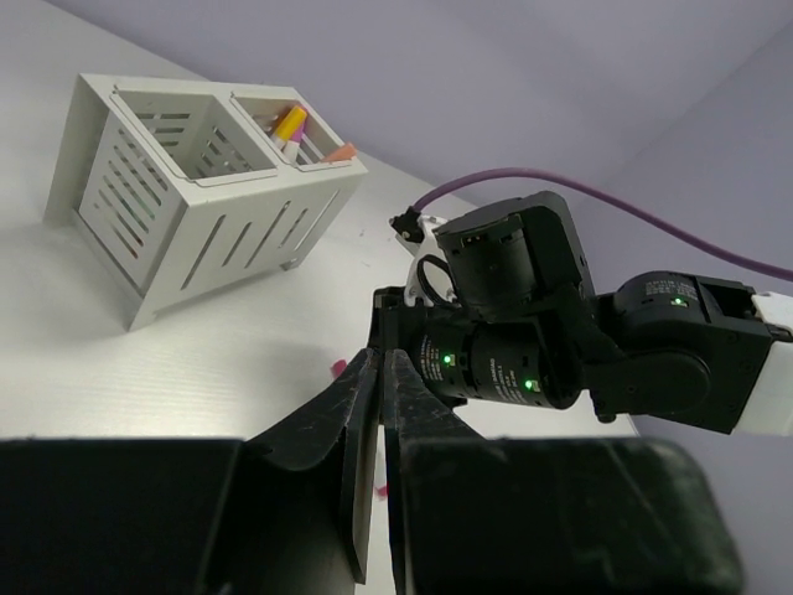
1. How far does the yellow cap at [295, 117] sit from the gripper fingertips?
Around 31.8 centimetres to the yellow cap at [295, 117].
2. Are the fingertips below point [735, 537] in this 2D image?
No.
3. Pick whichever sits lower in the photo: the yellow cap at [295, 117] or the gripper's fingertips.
In the photo, the gripper's fingertips appear lower than the yellow cap at [295, 117].
